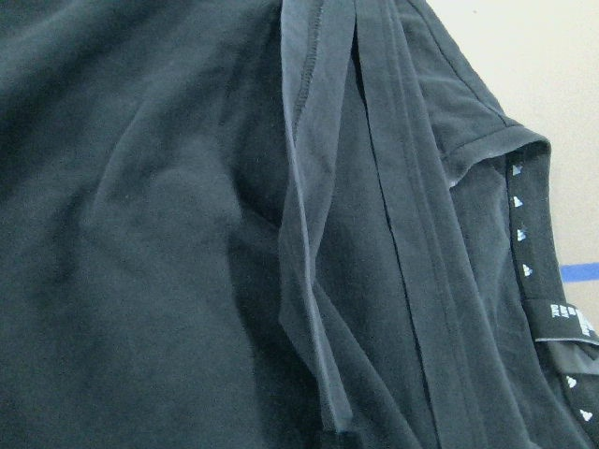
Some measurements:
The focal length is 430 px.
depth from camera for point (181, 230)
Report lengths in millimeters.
about 195 millimeters
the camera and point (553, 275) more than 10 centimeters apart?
yep
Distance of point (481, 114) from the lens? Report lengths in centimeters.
about 24.6 centimeters
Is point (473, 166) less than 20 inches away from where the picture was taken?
yep
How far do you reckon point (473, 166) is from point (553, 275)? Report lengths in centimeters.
about 7.2 centimeters
